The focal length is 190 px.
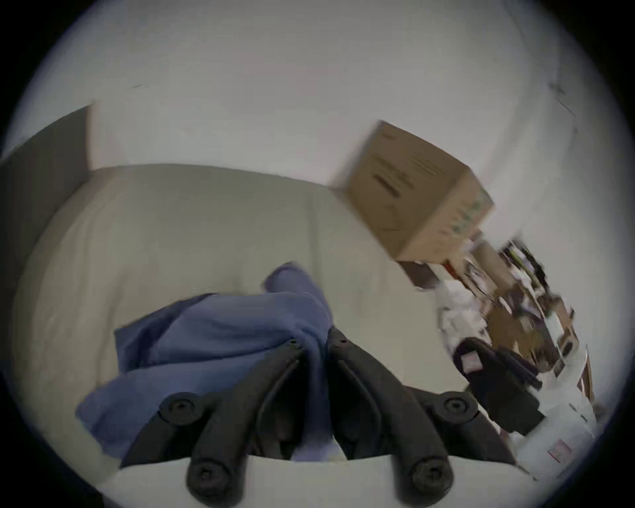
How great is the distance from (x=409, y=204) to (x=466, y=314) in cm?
52.8

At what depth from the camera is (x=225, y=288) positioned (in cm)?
38.6

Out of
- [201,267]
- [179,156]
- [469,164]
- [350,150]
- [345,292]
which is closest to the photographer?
[201,267]

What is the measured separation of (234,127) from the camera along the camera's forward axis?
0.667 meters

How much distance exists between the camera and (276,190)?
79.2 cm

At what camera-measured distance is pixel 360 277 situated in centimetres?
59.8

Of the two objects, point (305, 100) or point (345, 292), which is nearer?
point (345, 292)

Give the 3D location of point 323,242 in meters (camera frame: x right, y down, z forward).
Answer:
(0.020, -0.044, 0.653)

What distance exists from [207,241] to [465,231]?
112.7 centimetres

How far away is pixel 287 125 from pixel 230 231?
59.8cm

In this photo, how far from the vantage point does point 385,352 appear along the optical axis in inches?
16.93

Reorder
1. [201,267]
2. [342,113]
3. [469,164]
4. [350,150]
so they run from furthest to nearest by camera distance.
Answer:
1. [469,164]
2. [350,150]
3. [342,113]
4. [201,267]

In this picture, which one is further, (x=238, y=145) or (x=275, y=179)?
(x=275, y=179)

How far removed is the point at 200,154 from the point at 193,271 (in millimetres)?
658

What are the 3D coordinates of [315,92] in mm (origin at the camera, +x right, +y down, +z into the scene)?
(-11, -742, 650)

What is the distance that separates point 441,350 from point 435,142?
4.062 ft

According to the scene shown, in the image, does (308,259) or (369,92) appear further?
(369,92)

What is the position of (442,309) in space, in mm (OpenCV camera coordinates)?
(520, 226, 653)

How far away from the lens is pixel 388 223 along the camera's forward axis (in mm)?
806

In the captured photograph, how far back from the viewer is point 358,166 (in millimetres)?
1010

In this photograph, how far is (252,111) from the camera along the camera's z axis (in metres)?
0.641

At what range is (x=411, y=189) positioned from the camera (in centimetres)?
69.6

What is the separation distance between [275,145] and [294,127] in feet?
0.420
